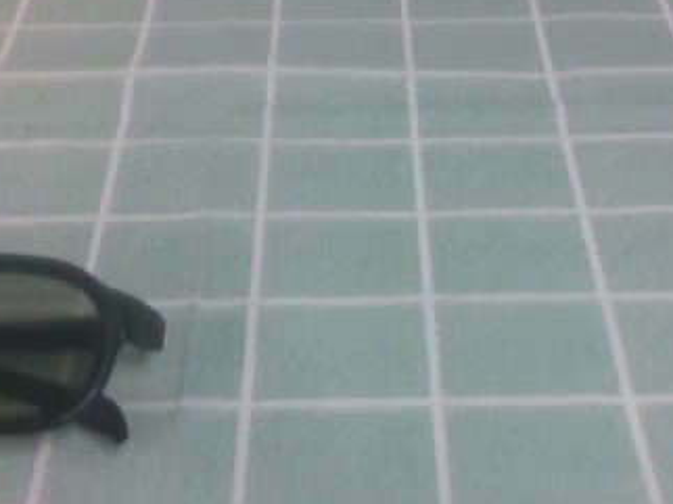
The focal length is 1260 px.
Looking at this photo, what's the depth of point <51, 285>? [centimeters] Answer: The depth is 38.7 cm.
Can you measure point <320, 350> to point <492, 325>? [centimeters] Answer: I'd say 5.2 cm.
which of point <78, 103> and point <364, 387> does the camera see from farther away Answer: Point <78, 103> is more distant.
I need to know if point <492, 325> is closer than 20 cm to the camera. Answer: nope
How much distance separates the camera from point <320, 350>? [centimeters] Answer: It's about 36.7 cm away.
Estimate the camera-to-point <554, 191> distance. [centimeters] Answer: Looks like 43.3 cm.
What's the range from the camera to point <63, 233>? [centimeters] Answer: About 41.5 cm from the camera.
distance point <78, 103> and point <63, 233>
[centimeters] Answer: Around 8.2 cm.
